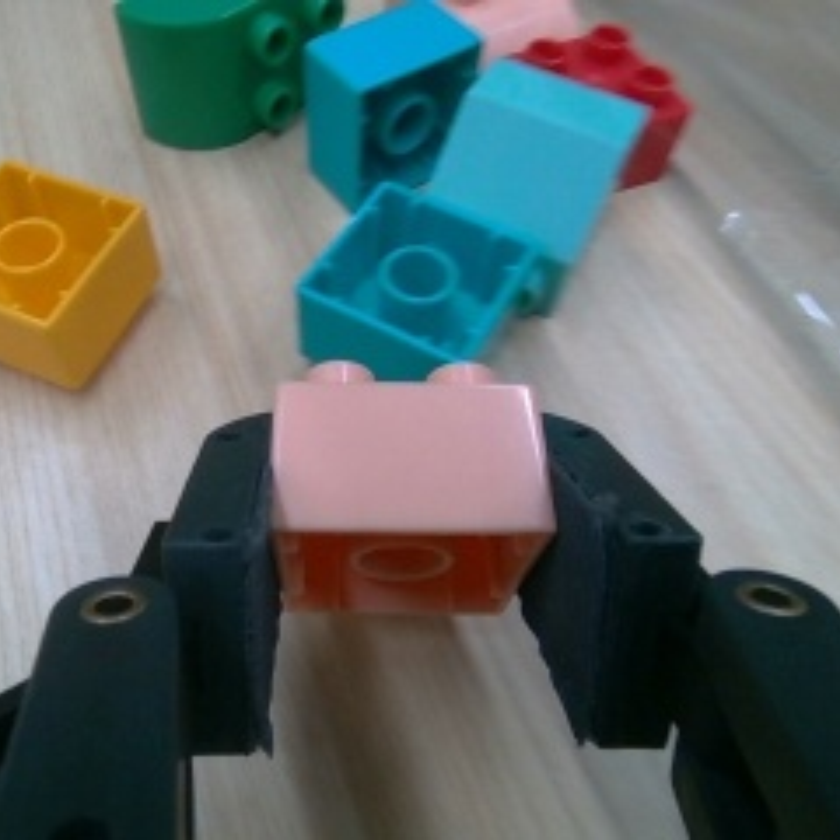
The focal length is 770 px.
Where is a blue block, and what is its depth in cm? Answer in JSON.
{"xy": [421, 278], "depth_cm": 13.6}
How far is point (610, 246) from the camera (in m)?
0.165
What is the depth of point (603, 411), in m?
0.143
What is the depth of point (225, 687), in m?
0.070
